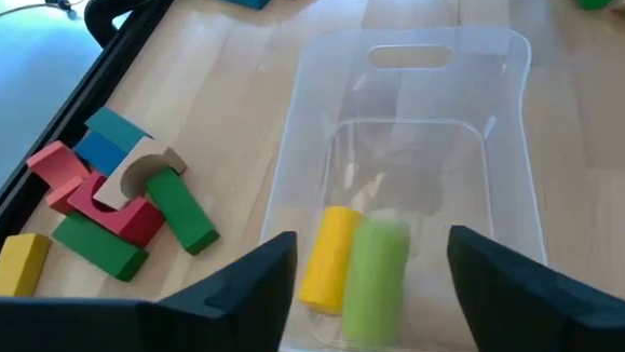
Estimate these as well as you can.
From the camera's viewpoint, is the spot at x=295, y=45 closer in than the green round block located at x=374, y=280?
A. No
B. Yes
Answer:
A.
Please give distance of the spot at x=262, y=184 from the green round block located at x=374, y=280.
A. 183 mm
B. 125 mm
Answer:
B.
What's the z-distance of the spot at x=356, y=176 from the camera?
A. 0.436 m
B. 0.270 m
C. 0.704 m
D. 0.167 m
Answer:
B.
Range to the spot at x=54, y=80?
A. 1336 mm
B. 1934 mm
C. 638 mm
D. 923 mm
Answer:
B.
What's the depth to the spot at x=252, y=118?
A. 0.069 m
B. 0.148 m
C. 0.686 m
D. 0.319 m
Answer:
D.
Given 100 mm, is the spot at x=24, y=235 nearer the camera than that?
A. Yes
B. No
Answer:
B.
